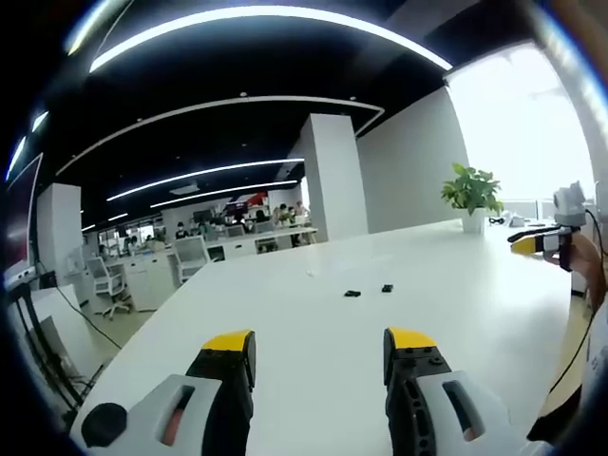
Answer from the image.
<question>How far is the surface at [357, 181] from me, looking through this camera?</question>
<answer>about 3.10m</answer>
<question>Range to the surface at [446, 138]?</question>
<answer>about 1.96m</answer>
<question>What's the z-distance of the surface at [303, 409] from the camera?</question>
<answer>about 0.16m</answer>
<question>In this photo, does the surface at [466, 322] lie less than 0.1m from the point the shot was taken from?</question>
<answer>nope</answer>
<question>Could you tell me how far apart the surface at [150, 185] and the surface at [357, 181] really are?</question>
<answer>about 5.10m</answer>
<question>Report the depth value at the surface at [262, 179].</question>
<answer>about 5.39m</answer>
